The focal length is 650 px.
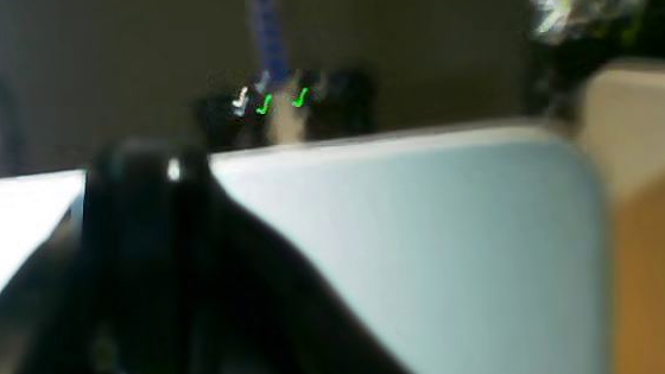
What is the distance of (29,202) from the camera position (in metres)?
0.59

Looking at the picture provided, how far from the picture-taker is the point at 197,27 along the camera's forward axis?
1621mm

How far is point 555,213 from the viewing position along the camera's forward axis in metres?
0.58

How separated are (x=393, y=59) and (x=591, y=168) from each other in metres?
1.18

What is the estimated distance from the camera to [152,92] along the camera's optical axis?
63.90 inches

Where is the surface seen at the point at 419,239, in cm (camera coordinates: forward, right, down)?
(57.6, 6.8, 4.5)

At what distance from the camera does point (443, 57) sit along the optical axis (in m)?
1.75

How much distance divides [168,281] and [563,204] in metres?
0.52

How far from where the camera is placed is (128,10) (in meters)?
1.59

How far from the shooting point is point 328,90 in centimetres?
139.3

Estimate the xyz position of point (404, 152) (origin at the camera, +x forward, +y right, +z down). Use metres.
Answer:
(0.566, 0.054, -0.027)

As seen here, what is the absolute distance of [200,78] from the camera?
5.374 feet

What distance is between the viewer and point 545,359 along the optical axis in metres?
0.60

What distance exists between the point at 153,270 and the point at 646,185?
0.81 meters

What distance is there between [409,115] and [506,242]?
1.19m

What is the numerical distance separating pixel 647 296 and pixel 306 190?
1.567 feet

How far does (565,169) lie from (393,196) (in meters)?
0.13

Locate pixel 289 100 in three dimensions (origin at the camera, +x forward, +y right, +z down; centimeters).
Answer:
(137.3, -9.6, -17.7)
